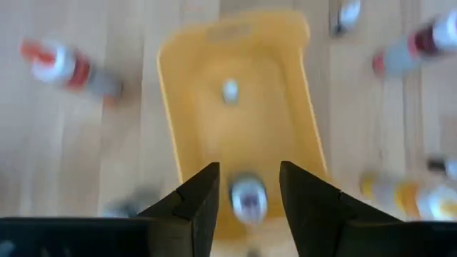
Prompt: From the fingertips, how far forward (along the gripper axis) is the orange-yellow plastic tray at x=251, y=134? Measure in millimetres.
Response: 168 mm in the pointing direction.

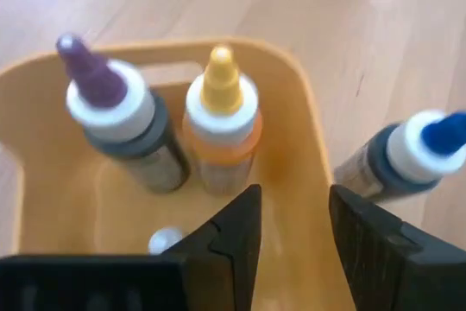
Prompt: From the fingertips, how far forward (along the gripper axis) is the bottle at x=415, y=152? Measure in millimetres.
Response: 10 mm in the pointing direction.

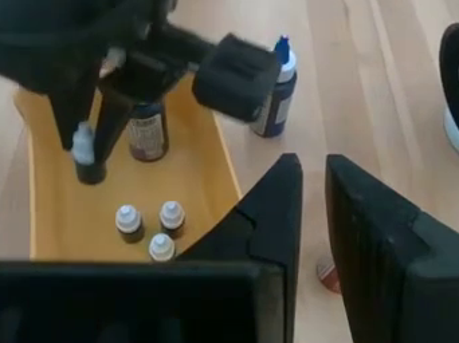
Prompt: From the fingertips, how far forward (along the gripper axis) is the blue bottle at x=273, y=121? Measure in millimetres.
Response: 273 mm in the pointing direction.

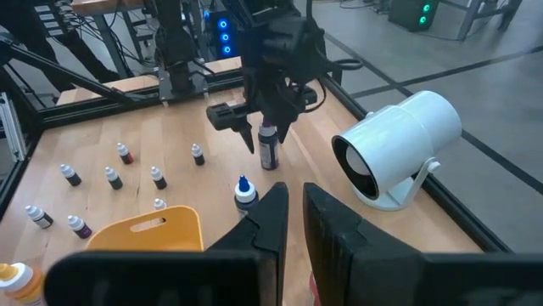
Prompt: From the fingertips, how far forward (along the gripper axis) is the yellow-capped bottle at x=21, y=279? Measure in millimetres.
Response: 142 mm in the pointing direction.

